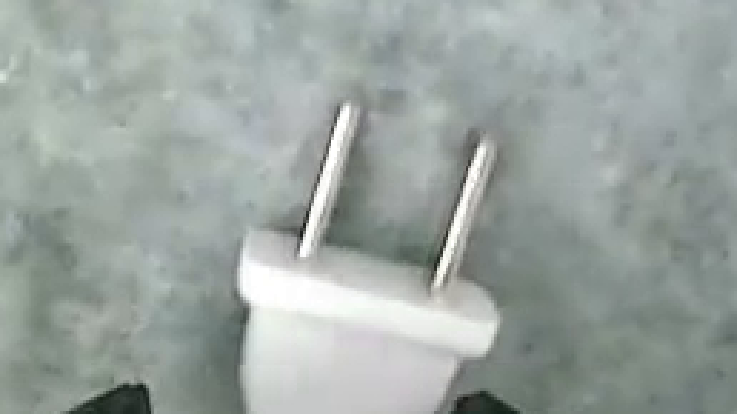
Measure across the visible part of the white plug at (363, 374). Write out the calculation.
Real size ≈ 2.0 cm
Edge pixels: (241, 372), (452, 377)
Size in pixels = √((452 - 241)² + (377 - 372)²) = 211 px
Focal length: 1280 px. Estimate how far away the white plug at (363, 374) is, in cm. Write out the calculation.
Depth = focal length · real size / size in pixels = 1280 · 2.0 / 211 = 12.1 cm
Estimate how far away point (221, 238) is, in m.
0.124
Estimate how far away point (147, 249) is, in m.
0.125
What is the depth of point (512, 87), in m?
0.118
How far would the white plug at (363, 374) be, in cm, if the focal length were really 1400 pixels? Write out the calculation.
Depth = focal length · real size / size in pixels = 1400 · 2.0 / 211 = 13.3 cm
